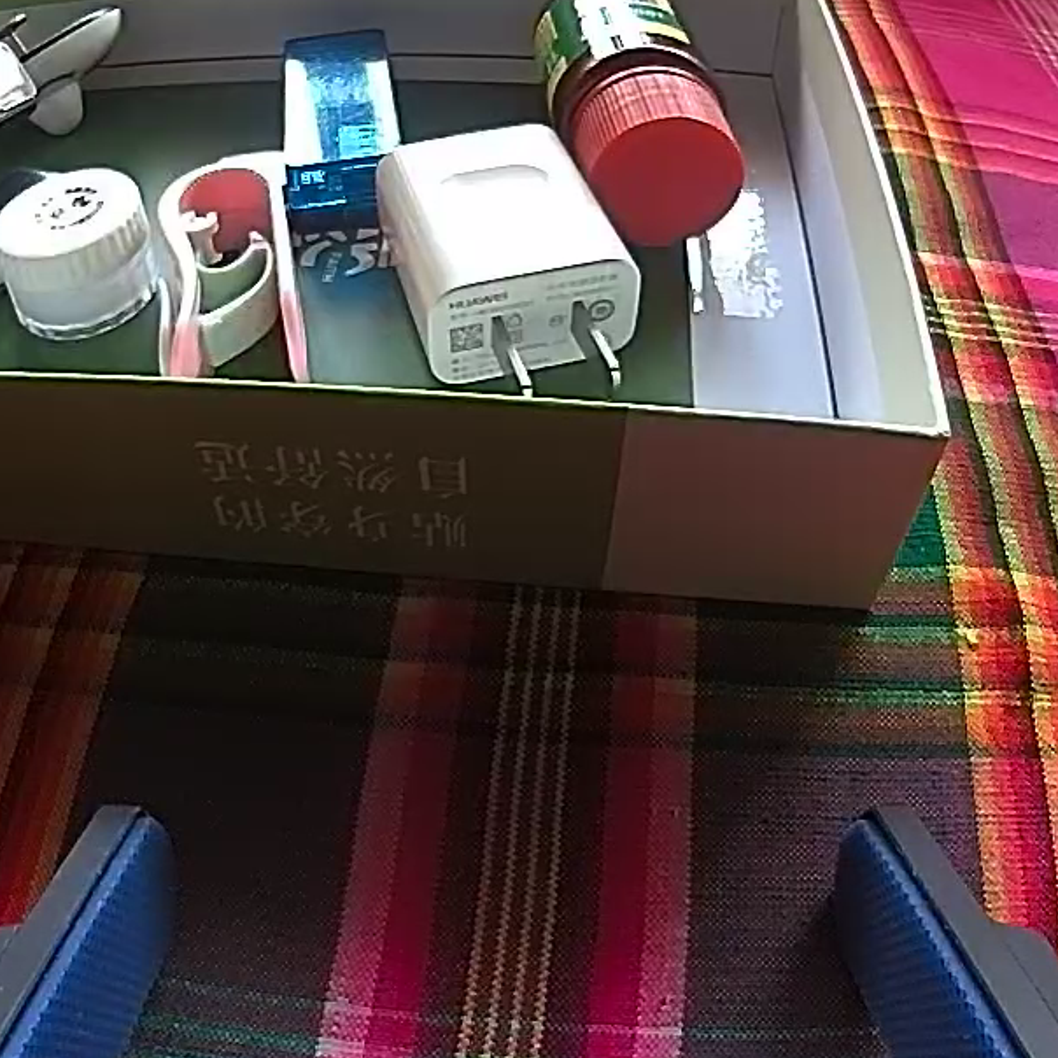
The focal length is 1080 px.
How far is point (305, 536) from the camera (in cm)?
13.9
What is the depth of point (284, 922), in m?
0.12
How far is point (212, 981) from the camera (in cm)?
11.3
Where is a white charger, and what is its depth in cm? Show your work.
Position in the image: (514, 249)
Opposite edges: (403, 290), (606, 217)
Apparent size = √((606 - 403)² + (290 - 217)²) = 216 px
True size ≈ 3.3 cm
Distance from the camera = focal length × true size / apparent size = 1080 × 3.3 / 216 = 16.5 cm
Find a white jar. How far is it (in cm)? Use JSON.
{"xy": [76, 249], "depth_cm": 16.0}
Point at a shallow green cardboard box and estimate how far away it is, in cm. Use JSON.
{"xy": [225, 494], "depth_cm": 13.4}
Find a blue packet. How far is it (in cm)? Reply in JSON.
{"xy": [338, 109], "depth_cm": 18.8}
